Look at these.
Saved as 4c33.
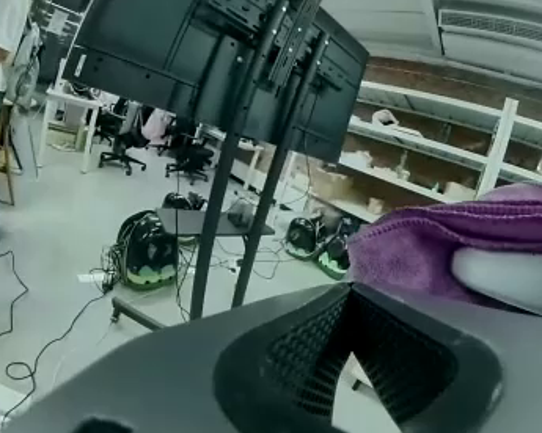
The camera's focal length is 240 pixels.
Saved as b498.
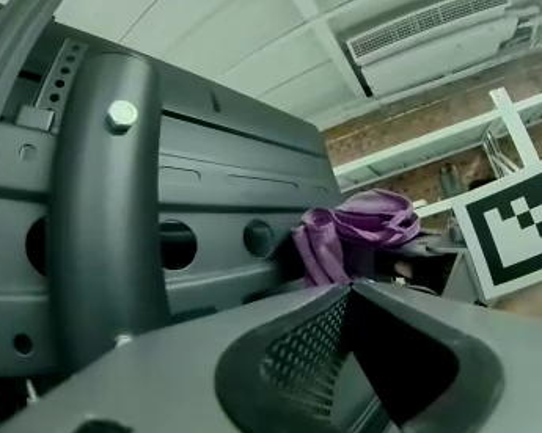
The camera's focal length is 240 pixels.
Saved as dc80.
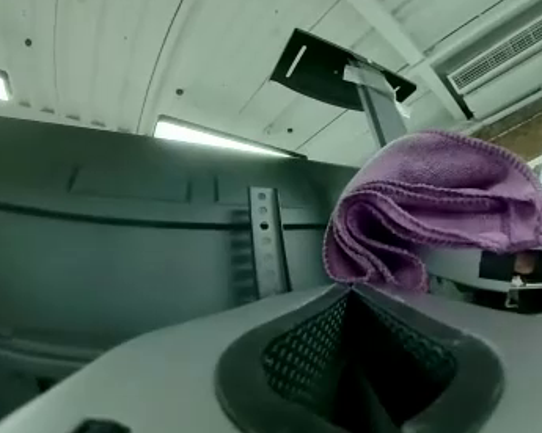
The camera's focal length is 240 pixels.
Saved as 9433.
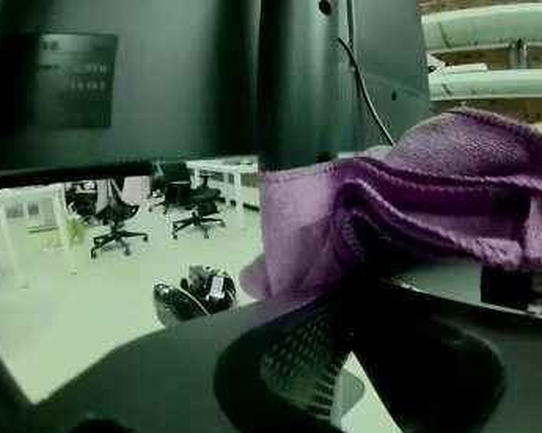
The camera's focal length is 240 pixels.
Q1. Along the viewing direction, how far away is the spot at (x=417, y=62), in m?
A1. 0.33 m

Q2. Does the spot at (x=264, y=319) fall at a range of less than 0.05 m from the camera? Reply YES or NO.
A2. NO

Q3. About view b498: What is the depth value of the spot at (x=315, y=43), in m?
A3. 1.51 m

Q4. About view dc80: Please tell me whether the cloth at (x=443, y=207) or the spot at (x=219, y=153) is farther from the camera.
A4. the spot at (x=219, y=153)

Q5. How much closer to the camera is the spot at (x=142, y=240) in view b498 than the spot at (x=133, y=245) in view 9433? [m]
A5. 2.53 m

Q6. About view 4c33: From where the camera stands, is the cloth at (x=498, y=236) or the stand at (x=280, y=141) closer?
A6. the cloth

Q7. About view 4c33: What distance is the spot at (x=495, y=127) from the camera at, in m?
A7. 1.49 m

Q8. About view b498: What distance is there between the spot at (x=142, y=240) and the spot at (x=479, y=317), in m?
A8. 0.13 m

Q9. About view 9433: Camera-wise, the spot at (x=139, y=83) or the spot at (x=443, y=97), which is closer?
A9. the spot at (x=139, y=83)

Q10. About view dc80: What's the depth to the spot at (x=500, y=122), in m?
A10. 1.40 m

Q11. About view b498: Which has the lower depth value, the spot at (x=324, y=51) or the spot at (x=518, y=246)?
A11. the spot at (x=518, y=246)

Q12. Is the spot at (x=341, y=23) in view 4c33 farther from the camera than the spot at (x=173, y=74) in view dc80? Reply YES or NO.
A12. YES

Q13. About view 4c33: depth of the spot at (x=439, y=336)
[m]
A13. 0.06 m

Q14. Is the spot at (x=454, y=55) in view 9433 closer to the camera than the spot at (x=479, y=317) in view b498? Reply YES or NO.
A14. NO

